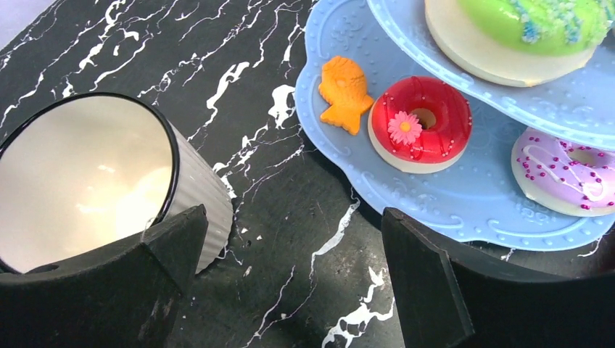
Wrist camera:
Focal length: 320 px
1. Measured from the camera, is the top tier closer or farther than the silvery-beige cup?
closer
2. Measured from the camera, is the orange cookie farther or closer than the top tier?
farther
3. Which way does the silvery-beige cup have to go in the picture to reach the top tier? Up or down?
up
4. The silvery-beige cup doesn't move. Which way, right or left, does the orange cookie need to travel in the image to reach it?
left
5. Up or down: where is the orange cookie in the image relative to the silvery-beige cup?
up
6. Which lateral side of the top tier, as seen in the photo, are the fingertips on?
left
